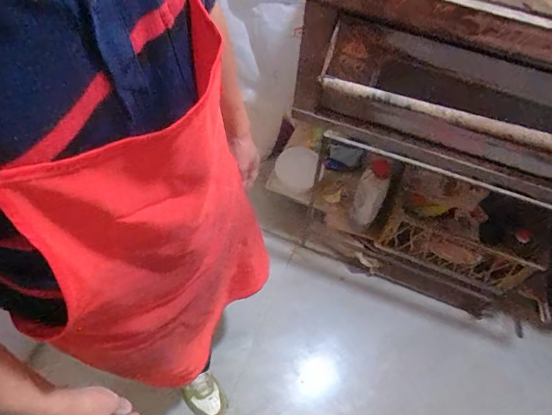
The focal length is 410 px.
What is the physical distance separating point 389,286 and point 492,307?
339 mm

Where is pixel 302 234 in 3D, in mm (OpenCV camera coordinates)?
(100, 103, 1531)

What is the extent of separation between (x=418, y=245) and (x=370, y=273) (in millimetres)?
251

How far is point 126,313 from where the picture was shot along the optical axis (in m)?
0.407

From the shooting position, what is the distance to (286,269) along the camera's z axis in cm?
150.0

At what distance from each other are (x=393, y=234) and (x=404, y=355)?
0.442 metres

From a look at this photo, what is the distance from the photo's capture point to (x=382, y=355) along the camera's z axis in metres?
1.399

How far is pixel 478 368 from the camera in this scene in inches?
53.78

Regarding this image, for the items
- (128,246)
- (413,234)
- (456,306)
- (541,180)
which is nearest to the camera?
(128,246)

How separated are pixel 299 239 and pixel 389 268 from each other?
34.4 centimetres

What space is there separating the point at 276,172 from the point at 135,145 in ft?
3.823

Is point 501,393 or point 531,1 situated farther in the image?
point 501,393

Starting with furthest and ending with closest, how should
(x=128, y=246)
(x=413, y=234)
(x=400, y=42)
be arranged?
(x=413, y=234)
(x=400, y=42)
(x=128, y=246)

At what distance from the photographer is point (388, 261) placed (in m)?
1.372

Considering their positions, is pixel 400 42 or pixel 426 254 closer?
pixel 400 42

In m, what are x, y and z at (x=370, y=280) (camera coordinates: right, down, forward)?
(0.350, 0.269, 1.498)

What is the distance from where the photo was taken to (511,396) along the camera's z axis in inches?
52.12

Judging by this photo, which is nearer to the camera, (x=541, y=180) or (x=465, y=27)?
(x=465, y=27)

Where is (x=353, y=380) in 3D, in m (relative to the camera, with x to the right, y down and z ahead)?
(0.258, 0.575, 1.350)

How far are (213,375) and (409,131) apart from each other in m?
0.928

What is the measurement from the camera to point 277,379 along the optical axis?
4.378ft

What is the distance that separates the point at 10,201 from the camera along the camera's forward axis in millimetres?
236

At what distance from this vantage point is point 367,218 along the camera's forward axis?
4.396 ft
